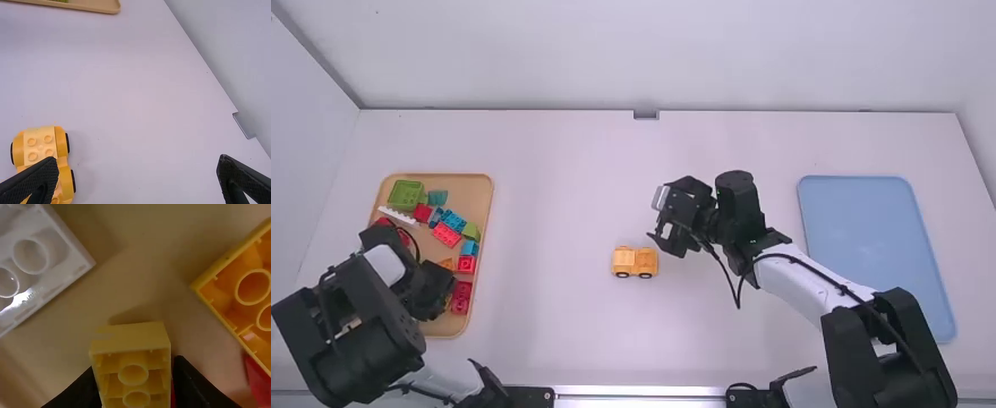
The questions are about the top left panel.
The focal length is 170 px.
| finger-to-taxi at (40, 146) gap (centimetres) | 13.7 |
